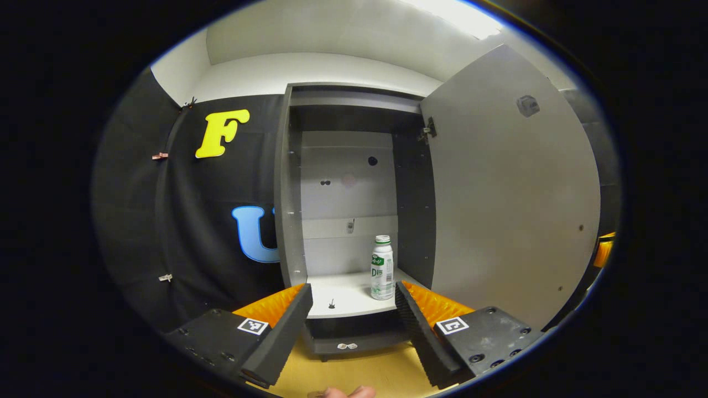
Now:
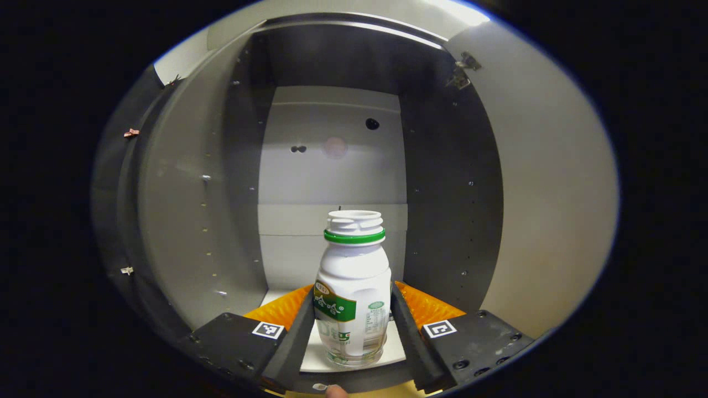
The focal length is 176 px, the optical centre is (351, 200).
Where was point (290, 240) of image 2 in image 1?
[323, 241]
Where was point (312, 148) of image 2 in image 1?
[334, 182]
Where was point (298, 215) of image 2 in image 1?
[328, 225]
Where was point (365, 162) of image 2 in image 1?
[369, 188]
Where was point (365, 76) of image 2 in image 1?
[366, 126]
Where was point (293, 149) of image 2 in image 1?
[322, 183]
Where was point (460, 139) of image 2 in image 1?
[423, 180]
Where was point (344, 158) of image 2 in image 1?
[355, 188]
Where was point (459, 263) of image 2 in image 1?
[424, 251]
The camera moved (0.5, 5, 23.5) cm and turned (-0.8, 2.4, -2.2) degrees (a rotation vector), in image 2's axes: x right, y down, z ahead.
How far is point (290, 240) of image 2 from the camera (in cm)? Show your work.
Same point in image 1: (323, 241)
Lens distortion: too large to triangulate
Estimated depth ≈ 35.8 cm
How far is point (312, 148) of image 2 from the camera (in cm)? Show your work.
Same point in image 1: (334, 182)
Lens distortion: too large to triangulate
Estimated depth ≈ 38.3 cm
